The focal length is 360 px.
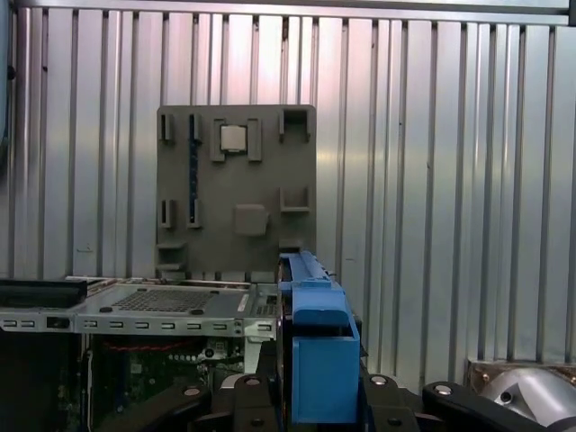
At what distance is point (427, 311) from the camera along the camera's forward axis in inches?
18.89

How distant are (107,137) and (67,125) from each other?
56 millimetres

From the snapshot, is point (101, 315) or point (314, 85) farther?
point (314, 85)

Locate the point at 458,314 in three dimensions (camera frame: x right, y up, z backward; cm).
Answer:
(23.4, -12.8, -48.0)

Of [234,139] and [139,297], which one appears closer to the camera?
[139,297]

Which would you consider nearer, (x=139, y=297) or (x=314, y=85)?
(x=139, y=297)

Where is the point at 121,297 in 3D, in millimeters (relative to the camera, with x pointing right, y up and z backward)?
(-168, -79, -363)

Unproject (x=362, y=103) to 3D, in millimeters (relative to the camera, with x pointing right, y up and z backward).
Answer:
(102, 155, -477)

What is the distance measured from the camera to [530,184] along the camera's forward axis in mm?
480

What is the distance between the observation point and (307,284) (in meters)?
0.133

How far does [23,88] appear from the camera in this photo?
471 mm

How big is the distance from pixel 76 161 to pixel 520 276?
2.029 ft

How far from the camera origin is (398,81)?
0.477 metres

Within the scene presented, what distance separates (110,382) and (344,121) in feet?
1.444

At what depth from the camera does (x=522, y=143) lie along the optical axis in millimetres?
479

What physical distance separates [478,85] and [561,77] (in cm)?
11.4

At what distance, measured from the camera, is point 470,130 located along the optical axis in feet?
1.568

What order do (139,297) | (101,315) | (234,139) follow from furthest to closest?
1. (234,139)
2. (139,297)
3. (101,315)

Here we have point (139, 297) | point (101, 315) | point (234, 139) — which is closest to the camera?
point (101, 315)

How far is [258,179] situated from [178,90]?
161mm

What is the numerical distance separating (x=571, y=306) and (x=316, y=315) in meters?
0.539

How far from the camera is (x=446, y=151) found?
47.8 cm

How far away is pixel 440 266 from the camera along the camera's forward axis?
479 millimetres
